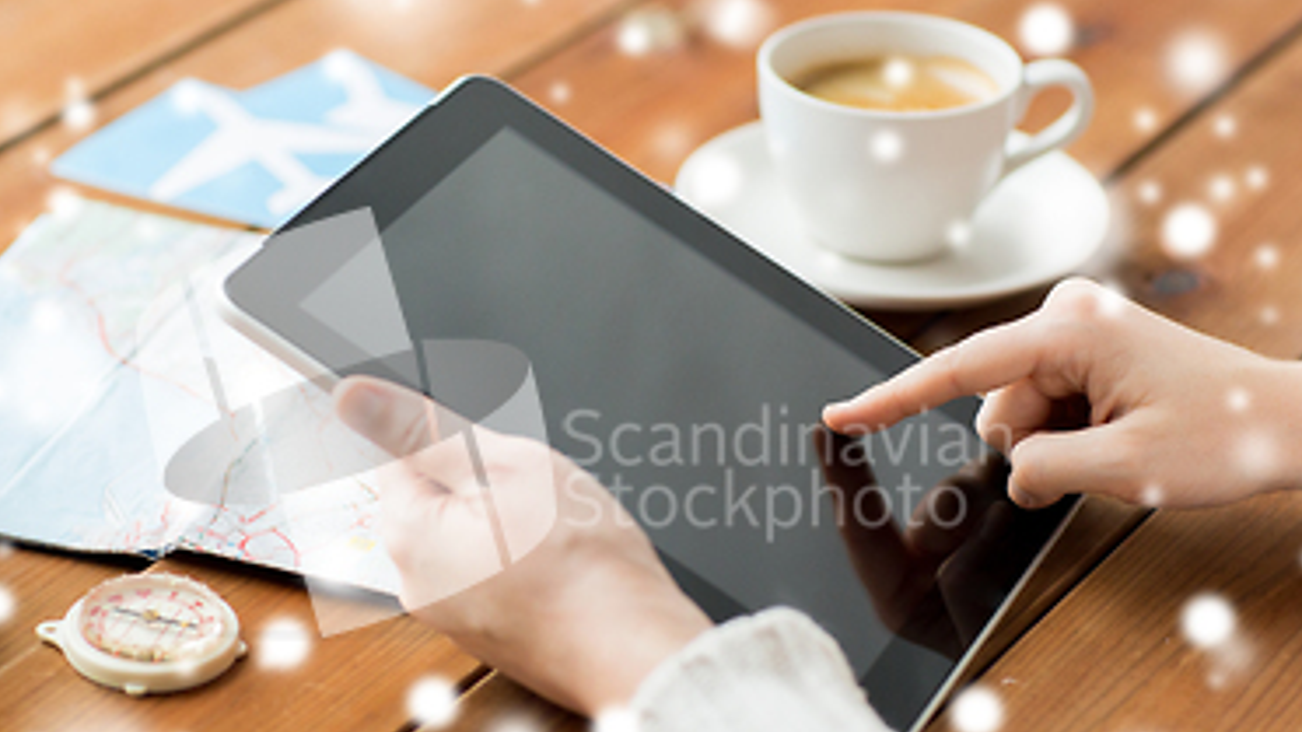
The white coffee cup seen at column 901, row 148 is roughly 3.2 inches across.
Measured in 3D, the distance from the folded paper map seen at column 131, row 404 to the white coffee cup seen at column 901, row 148 is 10.3 inches.
The longest visible dimension of the white saucer is 5.7 inches.
